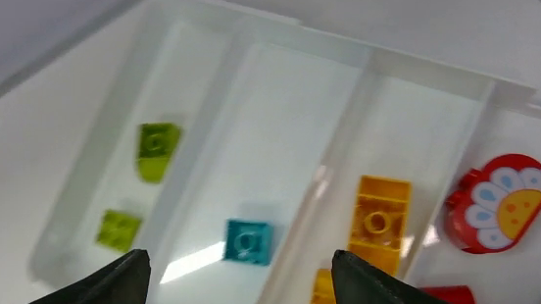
Say whether the lime green brick at [119, 229] appears up or down from the white tray at [293, 110] in the image.
A) down
B) up
A

which way from the gripper is the lime green brick at [119, 229] in the image, left or right?
A) left
B) right
A

Is the lime green brick at [119, 229] on the right-hand or left-hand side of the white tray at [293, 110] in this picture?
A) right
B) left
B

